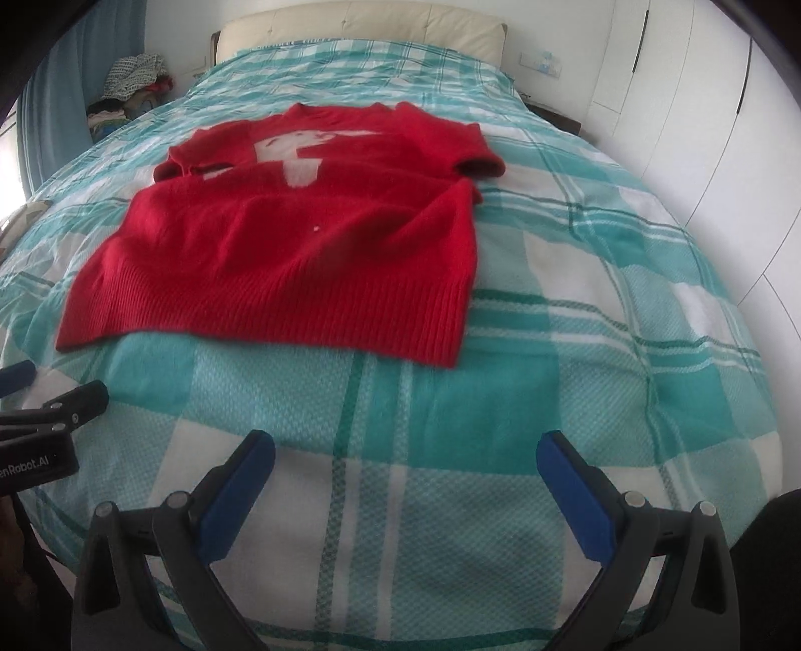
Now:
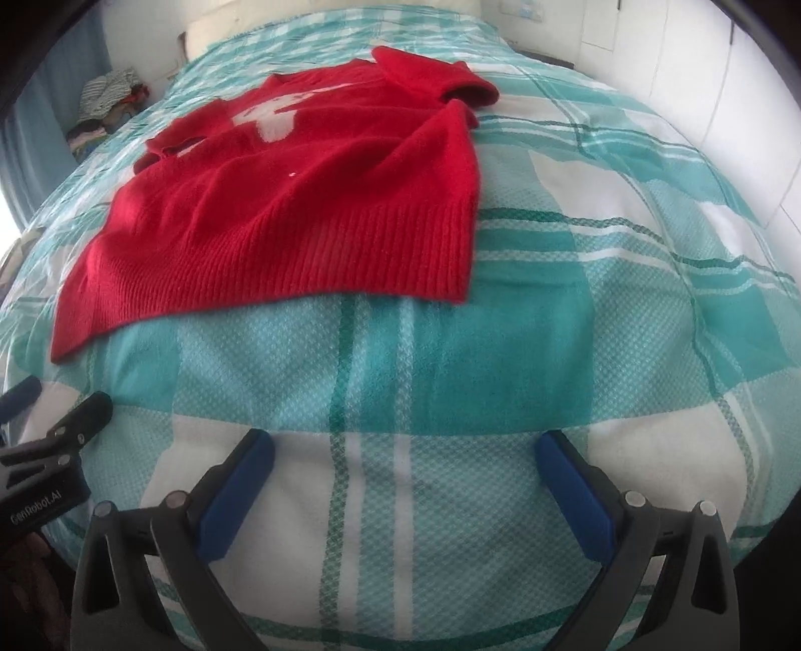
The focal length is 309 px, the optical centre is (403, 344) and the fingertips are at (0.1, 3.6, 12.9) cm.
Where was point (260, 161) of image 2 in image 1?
[283, 204]
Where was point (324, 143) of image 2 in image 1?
[344, 201]
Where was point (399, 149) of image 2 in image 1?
[411, 223]
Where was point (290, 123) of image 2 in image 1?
[314, 172]
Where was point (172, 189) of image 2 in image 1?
[196, 209]
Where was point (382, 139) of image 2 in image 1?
[397, 209]
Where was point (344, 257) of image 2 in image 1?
[359, 319]
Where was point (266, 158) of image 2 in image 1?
[290, 203]
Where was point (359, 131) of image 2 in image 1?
[377, 194]
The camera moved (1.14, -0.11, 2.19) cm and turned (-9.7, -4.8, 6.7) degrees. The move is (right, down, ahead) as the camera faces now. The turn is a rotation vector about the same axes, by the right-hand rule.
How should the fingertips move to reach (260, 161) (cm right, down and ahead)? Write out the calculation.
In image 1: (283, 204)
Lens distortion: too large to triangulate
Estimated depth ≈ 15.2 cm
Right of the camera ≈ -9.0 cm
Down from the camera ≈ -11.4 cm
Offset = (right, down, depth) - fingertips = (-9.0, -11.4, 15.2) - (0.1, 3.6, 12.9) = (-9.1, -15.0, 2.3) cm
Between the fingers? no
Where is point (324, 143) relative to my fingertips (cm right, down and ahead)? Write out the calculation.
In image 1: (344, 201)
Lens distortion: too large to triangulate
Estimated depth ≈ 15.5 cm
Right of the camera ≈ -4.9 cm
Down from the camera ≈ -12.3 cm
Offset = (right, down, depth) - fingertips = (-4.9, -12.3, 15.5) - (0.1, 3.6, 12.9) = (-5.0, -15.9, 2.6) cm
Between the fingers? no
